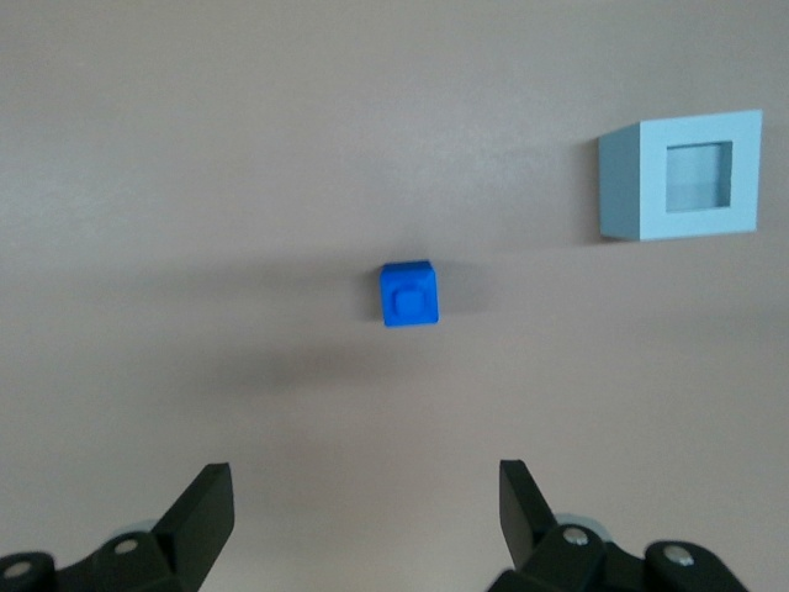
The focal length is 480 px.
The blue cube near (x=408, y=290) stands 7.4 centimetres high.
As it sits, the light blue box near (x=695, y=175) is 8.0 centimetres tall.
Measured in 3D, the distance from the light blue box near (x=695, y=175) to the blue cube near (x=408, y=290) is 24.5 centimetres.
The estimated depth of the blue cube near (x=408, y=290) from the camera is 38.8 centimetres.
